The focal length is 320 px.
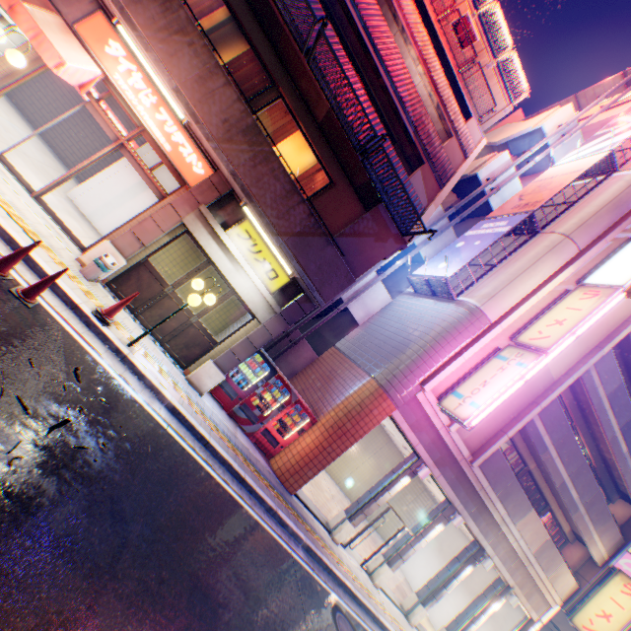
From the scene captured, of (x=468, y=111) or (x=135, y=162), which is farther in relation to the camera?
(x=468, y=111)

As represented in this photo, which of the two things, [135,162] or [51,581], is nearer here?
[51,581]

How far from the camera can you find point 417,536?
12328mm

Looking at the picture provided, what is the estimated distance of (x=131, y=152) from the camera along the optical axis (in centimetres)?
822

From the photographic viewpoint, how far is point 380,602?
11.0 metres

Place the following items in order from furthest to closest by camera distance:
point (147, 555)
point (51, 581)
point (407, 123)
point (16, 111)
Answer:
point (16, 111) → point (407, 123) → point (147, 555) → point (51, 581)

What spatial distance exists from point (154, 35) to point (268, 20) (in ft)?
9.50

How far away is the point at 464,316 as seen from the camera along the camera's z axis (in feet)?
37.0

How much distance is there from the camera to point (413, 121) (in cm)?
1070

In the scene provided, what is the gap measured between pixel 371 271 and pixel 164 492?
38.7 ft

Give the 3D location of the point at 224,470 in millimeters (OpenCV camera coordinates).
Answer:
(-2221, 3782, 7684)

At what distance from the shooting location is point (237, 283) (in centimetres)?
878

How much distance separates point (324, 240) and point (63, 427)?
6480 millimetres

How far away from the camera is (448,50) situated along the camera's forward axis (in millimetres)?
15594

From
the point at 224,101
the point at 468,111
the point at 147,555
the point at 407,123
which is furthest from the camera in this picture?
the point at 468,111

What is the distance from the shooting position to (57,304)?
613 cm

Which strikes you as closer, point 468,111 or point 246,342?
point 246,342

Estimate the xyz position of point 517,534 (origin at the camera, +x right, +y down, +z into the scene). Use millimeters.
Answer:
(8448, 9191, 13219)

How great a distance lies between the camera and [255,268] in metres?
8.87

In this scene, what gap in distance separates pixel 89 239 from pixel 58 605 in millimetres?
9352

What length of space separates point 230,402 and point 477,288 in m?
9.80

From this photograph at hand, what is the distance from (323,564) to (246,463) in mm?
3741

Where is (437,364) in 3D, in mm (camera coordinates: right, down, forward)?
(4221, 1692, 10938)
